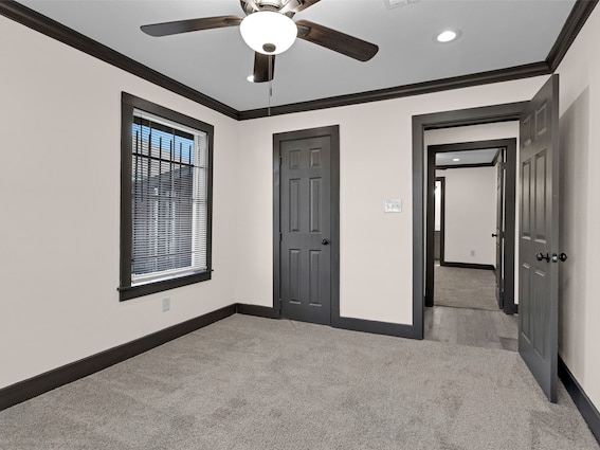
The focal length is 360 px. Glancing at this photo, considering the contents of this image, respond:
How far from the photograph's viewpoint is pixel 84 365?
8.91ft

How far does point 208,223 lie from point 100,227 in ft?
4.23

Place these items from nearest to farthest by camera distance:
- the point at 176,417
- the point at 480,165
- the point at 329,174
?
the point at 176,417 < the point at 329,174 < the point at 480,165

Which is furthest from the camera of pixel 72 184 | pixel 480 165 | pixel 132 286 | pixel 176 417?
pixel 480 165

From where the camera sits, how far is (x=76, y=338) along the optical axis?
2.69m

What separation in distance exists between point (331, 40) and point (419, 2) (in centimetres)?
69

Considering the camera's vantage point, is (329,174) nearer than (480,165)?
Yes

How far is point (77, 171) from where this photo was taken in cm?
269

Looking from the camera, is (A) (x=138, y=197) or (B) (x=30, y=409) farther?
(A) (x=138, y=197)

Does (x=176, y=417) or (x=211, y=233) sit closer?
(x=176, y=417)

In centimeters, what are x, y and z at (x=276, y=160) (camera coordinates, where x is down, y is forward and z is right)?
(-77, 424, -27)

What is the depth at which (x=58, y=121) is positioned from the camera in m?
2.56

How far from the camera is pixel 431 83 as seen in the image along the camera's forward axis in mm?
3368

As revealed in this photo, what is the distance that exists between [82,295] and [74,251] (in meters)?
0.34

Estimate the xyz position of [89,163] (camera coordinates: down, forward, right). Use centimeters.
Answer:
(-47, 277, -160)

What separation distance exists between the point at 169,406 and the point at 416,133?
309cm

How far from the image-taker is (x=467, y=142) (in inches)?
189

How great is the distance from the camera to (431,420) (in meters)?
2.07

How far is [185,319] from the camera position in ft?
12.2

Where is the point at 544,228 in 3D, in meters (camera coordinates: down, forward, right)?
(0.02, 2.35, 1.66)

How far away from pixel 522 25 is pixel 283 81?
6.45ft

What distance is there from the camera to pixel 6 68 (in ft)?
7.48

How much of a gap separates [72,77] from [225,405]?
252 centimetres
